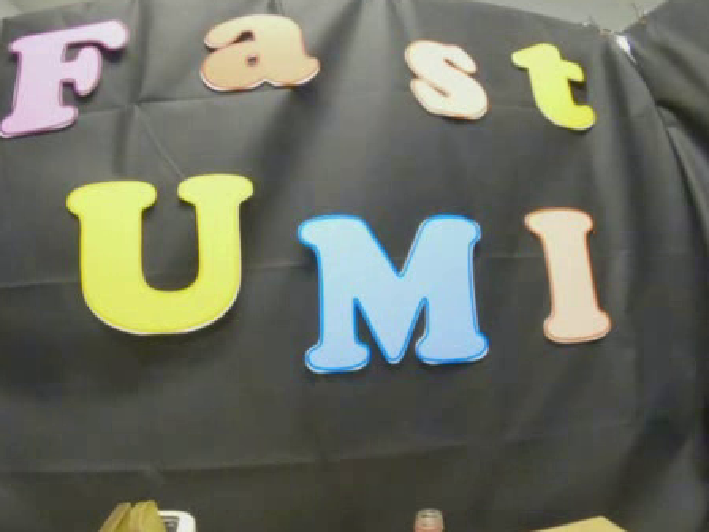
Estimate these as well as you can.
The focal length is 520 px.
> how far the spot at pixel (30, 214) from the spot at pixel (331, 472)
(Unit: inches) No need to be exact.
33
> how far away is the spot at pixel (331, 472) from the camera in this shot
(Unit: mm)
874
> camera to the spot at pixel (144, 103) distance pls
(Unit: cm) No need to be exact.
95
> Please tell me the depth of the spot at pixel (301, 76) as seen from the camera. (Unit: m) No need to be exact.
1.03
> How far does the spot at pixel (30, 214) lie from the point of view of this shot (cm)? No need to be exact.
85
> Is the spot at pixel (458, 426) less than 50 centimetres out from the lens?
no
